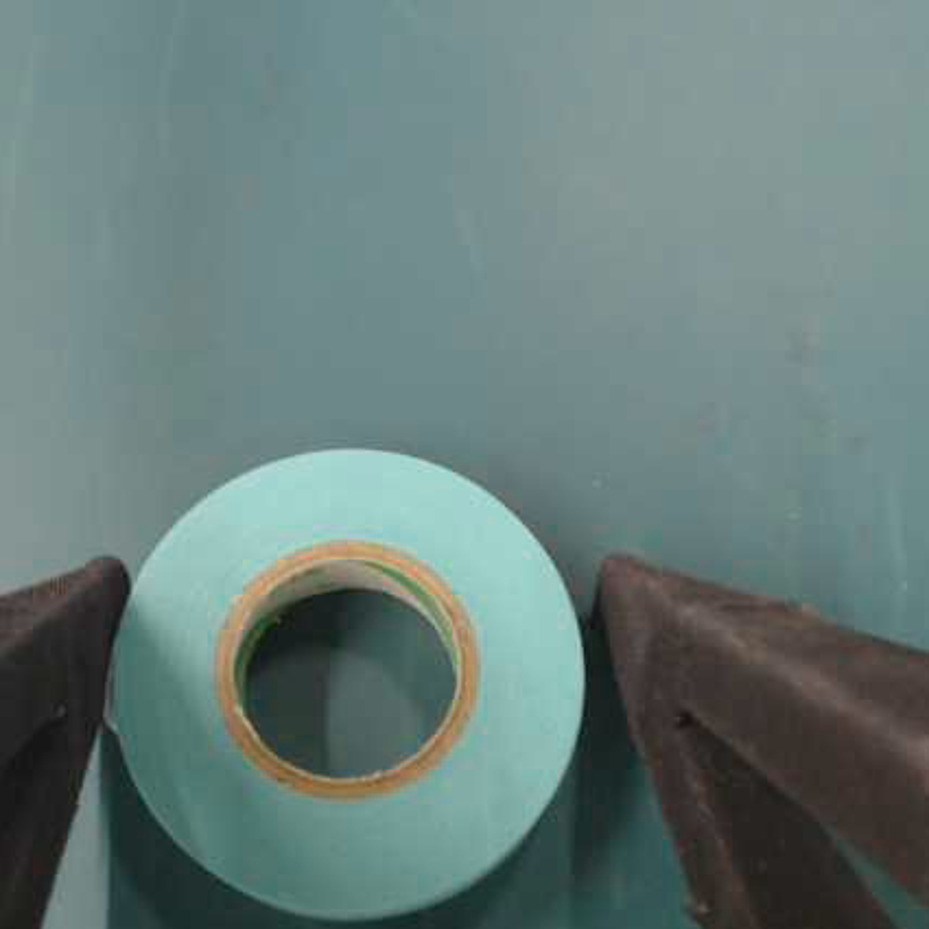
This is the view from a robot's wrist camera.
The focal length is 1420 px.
Compared to 20mm, is the tape wider?
Answer:
yep
